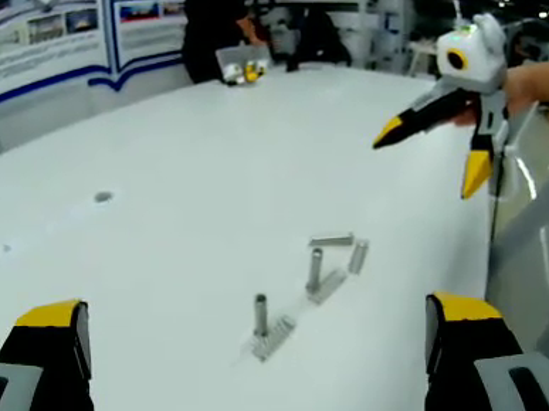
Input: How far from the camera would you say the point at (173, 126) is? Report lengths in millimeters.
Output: 792 millimeters
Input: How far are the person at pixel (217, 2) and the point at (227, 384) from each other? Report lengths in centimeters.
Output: 176.0 centimeters
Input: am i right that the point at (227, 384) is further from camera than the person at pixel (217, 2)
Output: nope
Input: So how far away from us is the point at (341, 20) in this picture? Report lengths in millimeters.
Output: 2725 millimeters
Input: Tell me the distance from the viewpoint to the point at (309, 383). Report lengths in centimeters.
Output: 24.2 centimeters
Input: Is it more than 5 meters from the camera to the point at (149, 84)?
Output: nope
